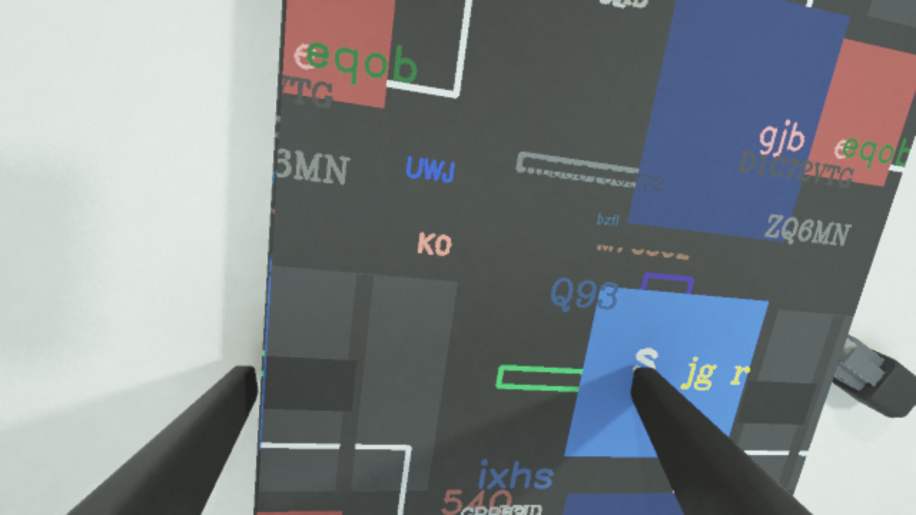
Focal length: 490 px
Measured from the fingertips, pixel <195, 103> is 8.4 centimeters away.
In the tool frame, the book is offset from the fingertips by 2.6 centimeters to the right, 3.5 centimeters up and 0.2 centimeters forward.
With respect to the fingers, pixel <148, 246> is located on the left.
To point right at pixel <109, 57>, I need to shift 6.9 centimeters to the left and 7.2 centimeters up.
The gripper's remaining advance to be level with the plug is 2.0 centimeters.
